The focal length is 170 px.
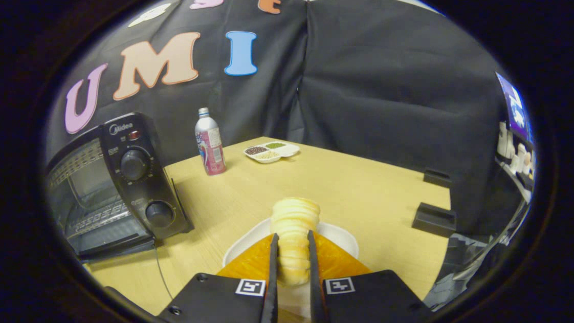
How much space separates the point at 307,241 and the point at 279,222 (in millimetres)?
33

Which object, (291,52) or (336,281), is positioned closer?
(336,281)

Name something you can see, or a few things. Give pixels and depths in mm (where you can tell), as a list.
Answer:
- wooden table (372, 185): 305 mm
- black toaster oven (116, 185)
- thin cable (160, 270)
- white plate (342, 236): 170 mm

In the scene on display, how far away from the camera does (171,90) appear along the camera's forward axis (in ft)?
1.501

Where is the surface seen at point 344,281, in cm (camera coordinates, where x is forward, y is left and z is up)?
(5.5, -2.6, -6.3)

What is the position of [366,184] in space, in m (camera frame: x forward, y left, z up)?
(0.311, -0.161, -0.052)

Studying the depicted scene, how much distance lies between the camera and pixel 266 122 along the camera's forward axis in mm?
825

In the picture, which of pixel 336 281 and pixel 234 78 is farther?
pixel 234 78

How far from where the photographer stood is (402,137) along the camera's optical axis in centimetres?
59.1

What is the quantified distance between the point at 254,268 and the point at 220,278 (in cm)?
2.5

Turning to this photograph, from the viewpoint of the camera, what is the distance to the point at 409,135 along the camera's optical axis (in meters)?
0.567

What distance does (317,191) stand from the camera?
309 mm

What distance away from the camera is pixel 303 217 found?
0.462ft

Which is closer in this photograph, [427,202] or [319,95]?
[427,202]

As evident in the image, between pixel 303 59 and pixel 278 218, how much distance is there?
0.975 metres

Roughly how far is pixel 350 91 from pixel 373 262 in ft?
2.570

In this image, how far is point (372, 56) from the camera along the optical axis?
54.1 centimetres

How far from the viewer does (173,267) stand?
0.426 ft
